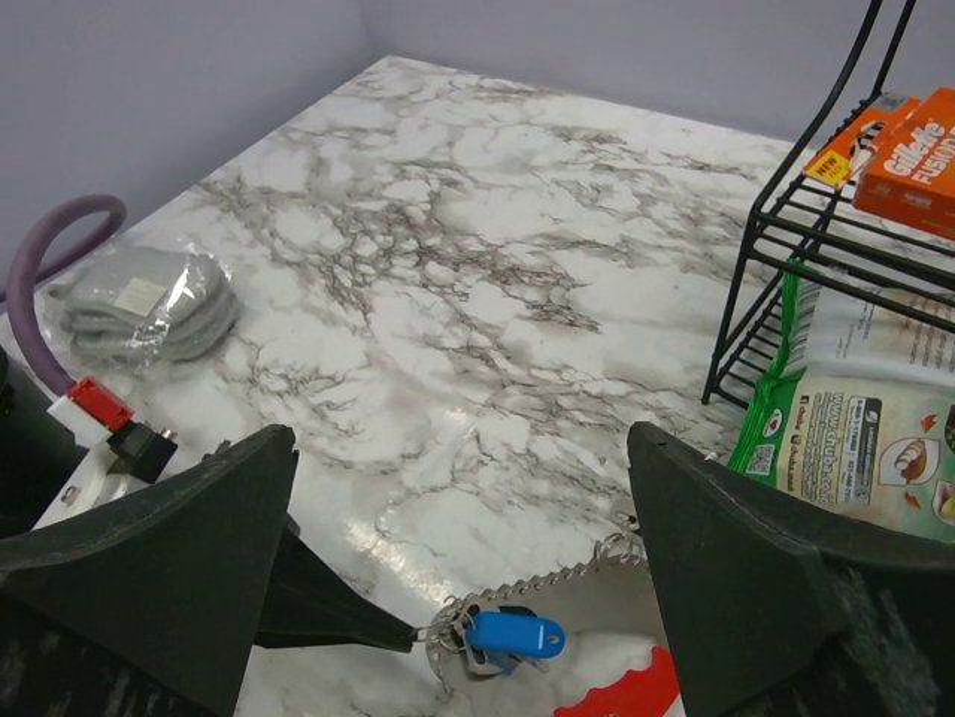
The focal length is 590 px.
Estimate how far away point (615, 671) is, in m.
0.325
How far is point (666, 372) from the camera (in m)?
0.446
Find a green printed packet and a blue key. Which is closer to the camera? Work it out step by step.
Green printed packet: at (857, 447), depth ≈ 31.2 cm
Blue key: at (523, 635), depth ≈ 27.7 cm
Comparison: 27.7 < 31.2
Closer: blue key
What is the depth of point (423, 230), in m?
0.599
